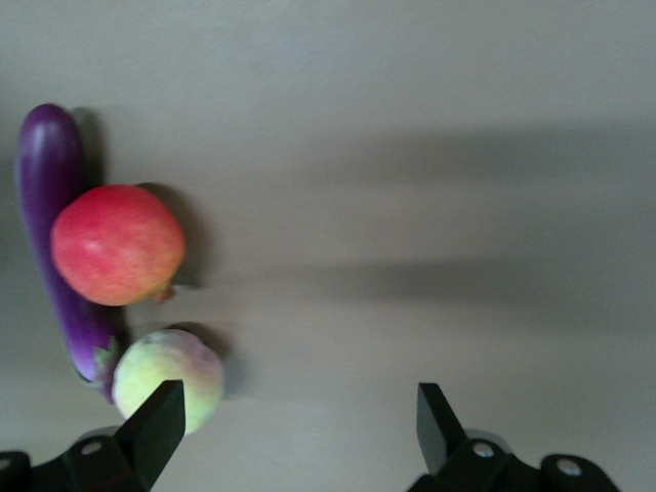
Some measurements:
(1) Range to the round shiny red fruit near (118, 244)?
(A) 11.0 cm
(B) 34.5 cm
(C) 23.6 cm
(D) 16.1 cm
Solution: (C) 23.6 cm
(2) i need the depth for the spot at (410, 445)
(A) 35.2 cm
(B) 10.8 cm
(C) 19.5 cm
Solution: (A) 35.2 cm
(3) What depth does the camera see the spot at (258, 328) at?
(A) 32.3 cm
(B) 17.7 cm
Solution: (A) 32.3 cm
(4) How far into the scene is the spot at (290, 255), counting from the camera?
(A) 19.1 cm
(B) 29.5 cm
Solution: (B) 29.5 cm
(5) What depth does the camera see the spot at (289, 400) at?
(A) 72.9 cm
(B) 34.8 cm
Solution: (B) 34.8 cm
